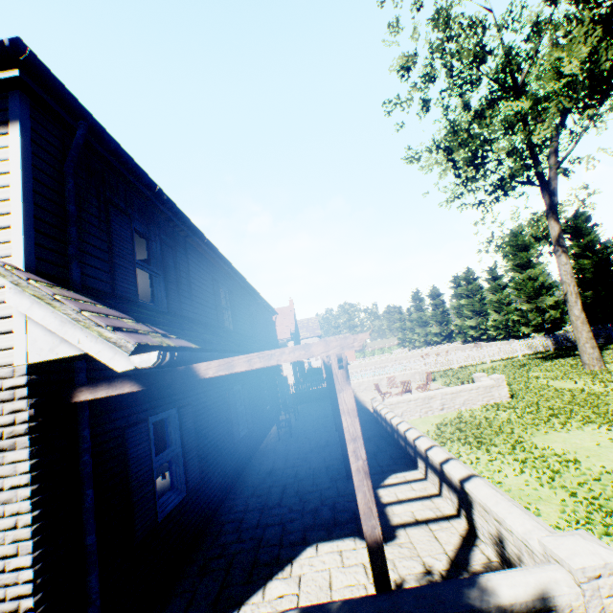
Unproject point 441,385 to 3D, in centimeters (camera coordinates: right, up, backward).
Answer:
(816, -479, -1859)

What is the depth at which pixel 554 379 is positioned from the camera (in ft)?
48.1

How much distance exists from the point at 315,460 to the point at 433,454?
4.37 metres

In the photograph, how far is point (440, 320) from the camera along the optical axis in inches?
2199

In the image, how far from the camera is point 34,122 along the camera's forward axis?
12.4ft

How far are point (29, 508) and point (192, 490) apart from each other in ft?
11.9

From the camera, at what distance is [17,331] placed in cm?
316

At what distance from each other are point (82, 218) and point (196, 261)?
441 cm

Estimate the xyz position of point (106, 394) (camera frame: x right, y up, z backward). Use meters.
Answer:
(-2.16, -0.95, -3.32)

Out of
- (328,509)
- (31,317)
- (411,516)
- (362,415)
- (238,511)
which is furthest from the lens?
(362,415)

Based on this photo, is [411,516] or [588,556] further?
[411,516]

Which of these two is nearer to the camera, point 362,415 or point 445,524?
point 445,524

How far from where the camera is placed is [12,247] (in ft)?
10.9

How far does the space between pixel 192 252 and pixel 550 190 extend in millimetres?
18921

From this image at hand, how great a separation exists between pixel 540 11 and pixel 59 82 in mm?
19582

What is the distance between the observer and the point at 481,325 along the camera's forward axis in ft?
145

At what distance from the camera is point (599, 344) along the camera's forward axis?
2467 centimetres

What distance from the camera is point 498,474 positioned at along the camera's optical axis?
688cm

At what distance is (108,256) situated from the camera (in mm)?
4750

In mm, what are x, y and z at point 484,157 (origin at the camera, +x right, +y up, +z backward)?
(8645, 7247, -14914)

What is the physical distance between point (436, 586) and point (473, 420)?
29.3 ft

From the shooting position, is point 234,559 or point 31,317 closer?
point 31,317

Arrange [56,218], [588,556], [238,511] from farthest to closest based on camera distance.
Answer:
[238,511] → [56,218] → [588,556]
